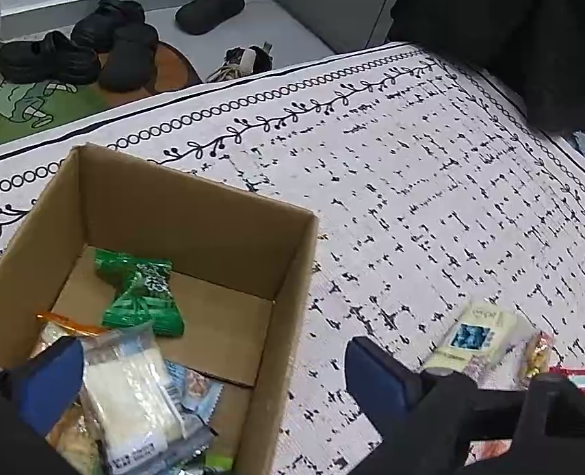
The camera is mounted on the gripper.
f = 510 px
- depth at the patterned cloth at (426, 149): 50.9 cm
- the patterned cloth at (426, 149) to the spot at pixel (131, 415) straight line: 39.2 cm
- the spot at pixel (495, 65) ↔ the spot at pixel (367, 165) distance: 29.9 cm
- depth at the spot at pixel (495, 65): 61.9 cm
